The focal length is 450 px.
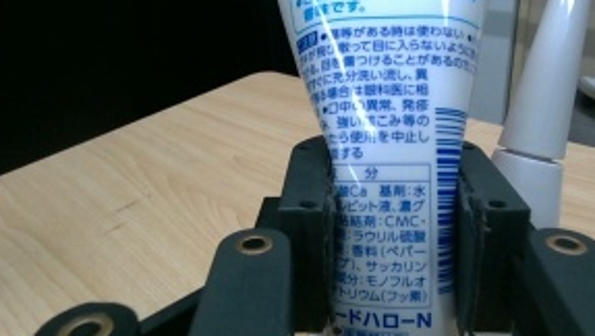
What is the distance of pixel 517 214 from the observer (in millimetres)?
73

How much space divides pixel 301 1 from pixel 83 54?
3.875ft

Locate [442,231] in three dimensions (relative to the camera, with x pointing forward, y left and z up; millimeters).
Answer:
(85, -28, -12)

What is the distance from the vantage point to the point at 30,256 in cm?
32.8

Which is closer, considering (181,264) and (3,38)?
(181,264)

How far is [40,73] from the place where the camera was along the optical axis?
1.06 metres

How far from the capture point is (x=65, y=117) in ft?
3.72

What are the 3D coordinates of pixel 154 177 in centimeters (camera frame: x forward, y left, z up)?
(39.9, 12.1, -0.7)

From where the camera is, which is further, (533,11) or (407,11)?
(533,11)

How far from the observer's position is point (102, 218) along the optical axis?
0.36 meters

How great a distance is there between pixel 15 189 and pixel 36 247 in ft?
0.33

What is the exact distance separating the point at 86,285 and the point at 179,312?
0.26 m

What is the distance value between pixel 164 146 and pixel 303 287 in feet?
1.29

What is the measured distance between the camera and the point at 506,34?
1213mm

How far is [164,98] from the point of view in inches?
52.23

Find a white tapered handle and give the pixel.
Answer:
(554, 73)

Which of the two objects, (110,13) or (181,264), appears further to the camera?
(110,13)

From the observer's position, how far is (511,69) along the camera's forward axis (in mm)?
1256
